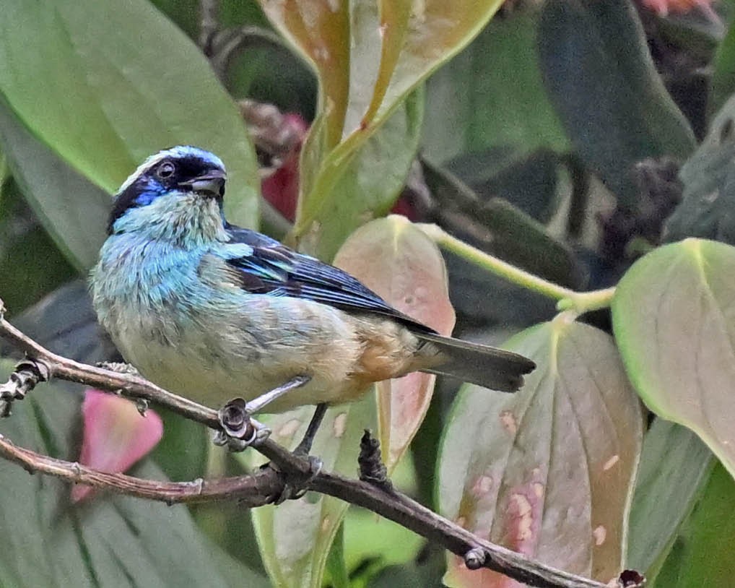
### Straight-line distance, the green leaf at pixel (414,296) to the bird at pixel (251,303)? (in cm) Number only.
5.6

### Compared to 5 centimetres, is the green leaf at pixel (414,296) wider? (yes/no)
No.

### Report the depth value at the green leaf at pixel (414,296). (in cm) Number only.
37.9

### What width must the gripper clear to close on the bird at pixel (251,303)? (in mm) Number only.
41

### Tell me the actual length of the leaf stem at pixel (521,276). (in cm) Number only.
5.4

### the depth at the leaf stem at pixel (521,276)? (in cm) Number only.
38.7

